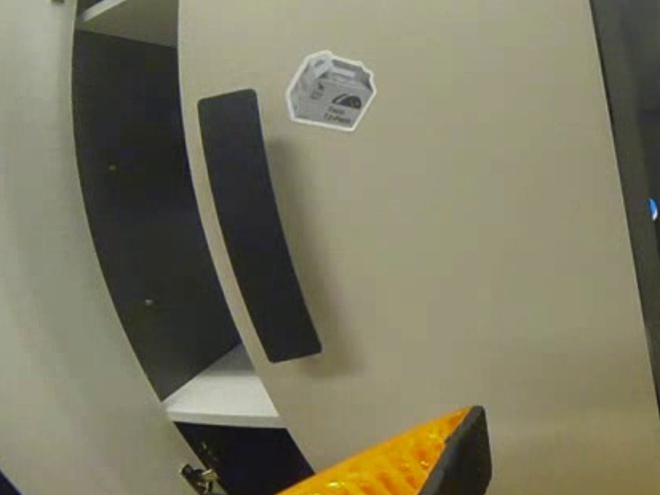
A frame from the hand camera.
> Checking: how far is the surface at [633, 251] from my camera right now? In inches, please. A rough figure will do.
Close to 11 in.
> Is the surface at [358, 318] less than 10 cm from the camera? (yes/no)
No.
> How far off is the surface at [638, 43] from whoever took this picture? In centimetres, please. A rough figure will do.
About 66 cm.
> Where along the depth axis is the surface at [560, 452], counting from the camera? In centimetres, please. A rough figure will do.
Around 30 cm.
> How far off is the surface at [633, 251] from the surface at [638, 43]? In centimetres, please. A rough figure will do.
62 cm
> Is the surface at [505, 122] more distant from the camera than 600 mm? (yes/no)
No.
